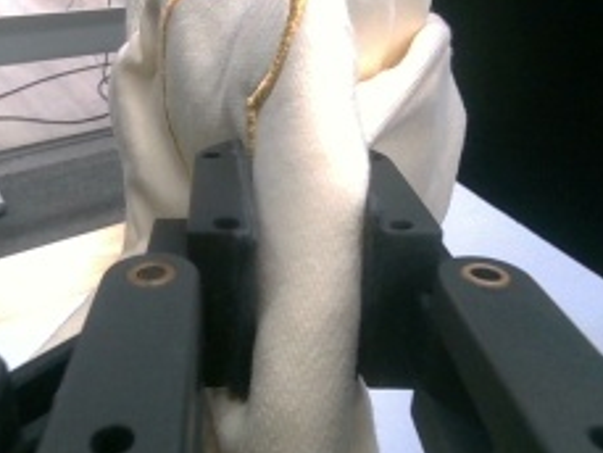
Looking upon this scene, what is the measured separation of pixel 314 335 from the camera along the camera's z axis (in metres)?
0.087

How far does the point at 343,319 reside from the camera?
0.089m

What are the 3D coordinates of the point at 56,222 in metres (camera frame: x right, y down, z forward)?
(-0.670, -0.011, 1.500)

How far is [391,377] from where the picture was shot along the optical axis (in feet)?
0.305

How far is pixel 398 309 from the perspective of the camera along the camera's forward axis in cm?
8.9

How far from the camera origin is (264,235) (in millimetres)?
94

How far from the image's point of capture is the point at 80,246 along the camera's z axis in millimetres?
546

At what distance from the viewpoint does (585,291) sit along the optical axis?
2.028ft

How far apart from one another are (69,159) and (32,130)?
0.200 meters

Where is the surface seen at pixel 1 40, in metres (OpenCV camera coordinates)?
(-0.852, -0.528, 1.550)

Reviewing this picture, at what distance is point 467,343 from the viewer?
0.072 m

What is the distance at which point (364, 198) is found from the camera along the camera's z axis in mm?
96

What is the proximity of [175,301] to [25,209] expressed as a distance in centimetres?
163.1

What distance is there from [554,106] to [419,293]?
37.91 inches

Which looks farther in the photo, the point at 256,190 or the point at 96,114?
the point at 96,114

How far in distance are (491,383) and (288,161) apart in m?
0.047

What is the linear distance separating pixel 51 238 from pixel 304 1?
1496 mm

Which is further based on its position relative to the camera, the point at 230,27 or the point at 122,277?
the point at 230,27

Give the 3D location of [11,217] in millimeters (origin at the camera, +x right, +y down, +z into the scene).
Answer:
(-787, -26, 1478)

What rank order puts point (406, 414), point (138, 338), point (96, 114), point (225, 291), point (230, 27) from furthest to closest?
point (96, 114), point (406, 414), point (230, 27), point (225, 291), point (138, 338)

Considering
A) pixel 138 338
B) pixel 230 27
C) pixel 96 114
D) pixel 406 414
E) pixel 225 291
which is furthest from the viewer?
pixel 96 114

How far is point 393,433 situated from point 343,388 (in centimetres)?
36.8

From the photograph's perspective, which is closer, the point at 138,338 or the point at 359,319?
the point at 138,338
